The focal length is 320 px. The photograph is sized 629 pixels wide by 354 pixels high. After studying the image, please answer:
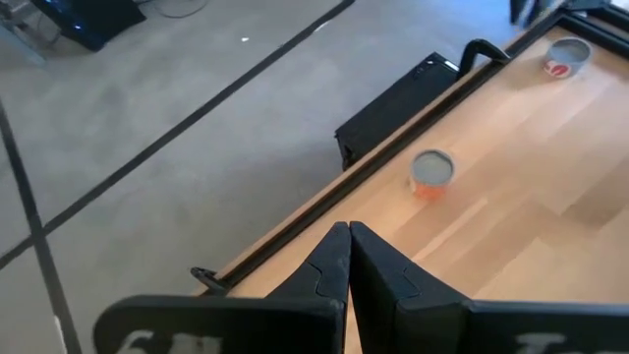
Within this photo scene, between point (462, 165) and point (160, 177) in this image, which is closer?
point (462, 165)

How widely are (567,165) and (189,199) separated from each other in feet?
5.05

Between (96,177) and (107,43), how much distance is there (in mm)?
1148

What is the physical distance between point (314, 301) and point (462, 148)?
1.899 feet

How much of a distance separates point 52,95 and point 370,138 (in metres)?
2.39

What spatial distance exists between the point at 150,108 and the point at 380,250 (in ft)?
7.17

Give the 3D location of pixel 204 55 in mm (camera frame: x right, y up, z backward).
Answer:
(-727, 806, -2049)

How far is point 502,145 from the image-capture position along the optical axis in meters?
0.54

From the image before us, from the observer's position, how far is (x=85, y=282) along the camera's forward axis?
1.54m

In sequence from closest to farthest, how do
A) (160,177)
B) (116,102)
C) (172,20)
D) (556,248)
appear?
(556,248)
(160,177)
(116,102)
(172,20)

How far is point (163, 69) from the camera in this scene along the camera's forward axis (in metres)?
2.08

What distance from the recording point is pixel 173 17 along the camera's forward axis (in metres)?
2.28

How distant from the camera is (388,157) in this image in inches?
22.35

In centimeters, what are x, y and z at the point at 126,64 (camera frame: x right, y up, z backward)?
(-131.9, 79.9, -217.6)

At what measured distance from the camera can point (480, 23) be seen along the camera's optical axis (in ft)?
5.65

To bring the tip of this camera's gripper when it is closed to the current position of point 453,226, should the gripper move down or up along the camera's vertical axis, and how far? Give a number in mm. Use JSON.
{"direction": "down", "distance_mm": 55}

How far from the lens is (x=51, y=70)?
2325 millimetres

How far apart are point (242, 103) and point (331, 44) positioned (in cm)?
63.1

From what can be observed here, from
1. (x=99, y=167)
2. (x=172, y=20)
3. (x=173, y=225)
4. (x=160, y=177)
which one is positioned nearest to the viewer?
(x=173, y=225)

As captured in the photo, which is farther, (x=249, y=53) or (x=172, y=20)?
(x=172, y=20)

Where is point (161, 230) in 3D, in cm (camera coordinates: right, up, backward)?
(-77.4, -25.1, -157.5)

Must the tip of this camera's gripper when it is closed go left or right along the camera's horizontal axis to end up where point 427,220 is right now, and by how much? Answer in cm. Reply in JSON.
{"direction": "right", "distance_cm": 16.8}

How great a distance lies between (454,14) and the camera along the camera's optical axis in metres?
1.79

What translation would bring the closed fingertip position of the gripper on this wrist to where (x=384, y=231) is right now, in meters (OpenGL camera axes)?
(0.101, -0.065, -0.412)

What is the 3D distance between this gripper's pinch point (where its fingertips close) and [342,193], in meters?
0.45

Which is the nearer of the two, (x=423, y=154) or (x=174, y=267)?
(x=423, y=154)

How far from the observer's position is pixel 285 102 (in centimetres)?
175.7
